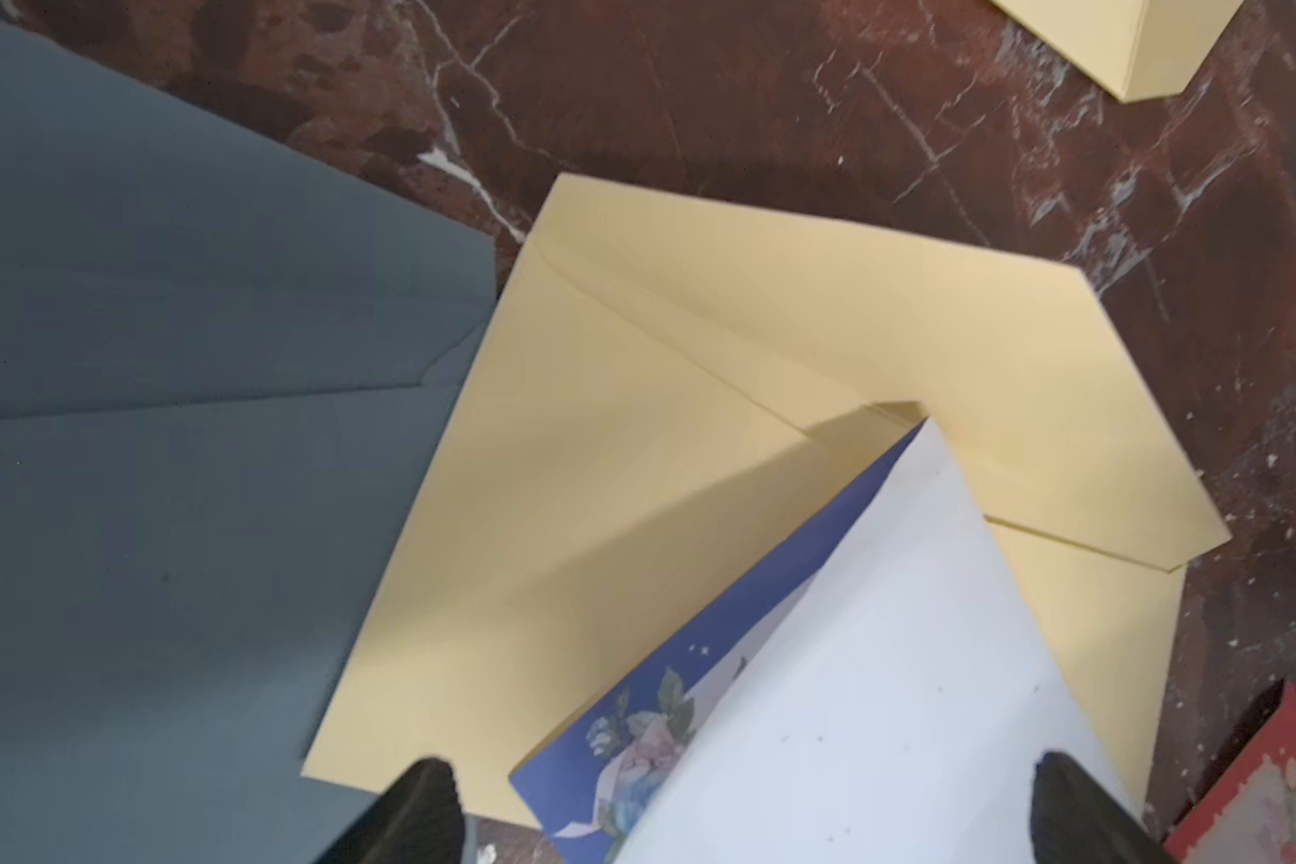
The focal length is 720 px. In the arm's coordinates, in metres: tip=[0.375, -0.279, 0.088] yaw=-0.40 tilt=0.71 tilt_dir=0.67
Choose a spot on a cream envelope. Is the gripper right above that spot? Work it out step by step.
Cream envelope: pixel (614, 437)
Where the gripper would land: (630, 679)
Gap right in the image: about -0.004 m
Gap up in the image: about 0.050 m
Image right, in the arm's axes = (cos(yaw), sin(yaw)) = (cos(-0.40), sin(-0.40)) = (0.921, -0.389)
Image up, in the arm's axes = (-sin(yaw), cos(yaw)) = (0.389, 0.921)
Move = gap right * image right + gap up * image up = -0.004 * (0.921, -0.389) + 0.050 * (0.389, 0.921) = (0.016, 0.048) m
Goal = tip + move = (0.375, -0.279) + (0.016, 0.048) = (0.391, -0.231) m
Length of the move = sqrt(0.016^2 + 0.048^2) = 0.051 m
Lined up (within 0.02 m)? 0.051 >= 0.02, so no
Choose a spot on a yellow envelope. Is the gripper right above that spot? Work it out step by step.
Yellow envelope: pixel (835, 328)
Where the gripper would land: (630, 679)
Gap right in the image: about 0.049 m
Gap up in the image: about 0.076 m
Image right, in the arm's axes = (cos(yaw), sin(yaw)) = (cos(-0.40), sin(-0.40)) = (0.921, -0.389)
Image up, in the arm's axes = (-sin(yaw), cos(yaw)) = (0.389, 0.921)
Move = gap right * image right + gap up * image up = 0.049 * (0.921, -0.389) + 0.076 * (0.389, 0.921) = (0.075, 0.051) m
Goal = tip + move = (0.375, -0.279) + (0.075, 0.051) = (0.450, -0.228) m
Length of the move = sqrt(0.075^2 + 0.051^2) = 0.091 m
Lined up (within 0.02 m)? 0.091 >= 0.02, so no
